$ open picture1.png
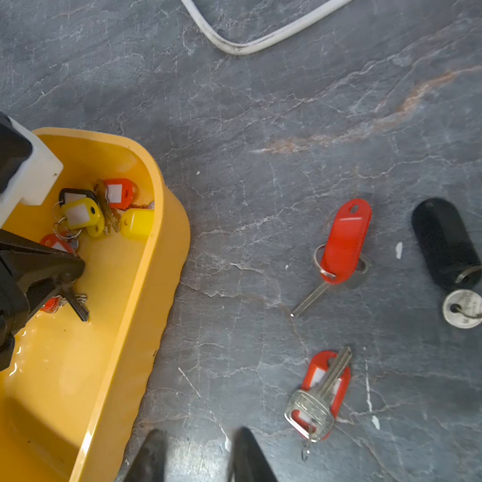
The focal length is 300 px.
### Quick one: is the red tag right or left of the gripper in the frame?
Right.

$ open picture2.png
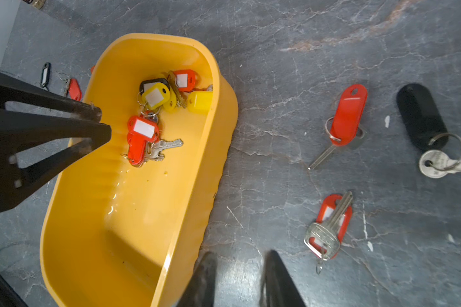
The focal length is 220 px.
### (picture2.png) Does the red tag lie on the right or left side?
Right.

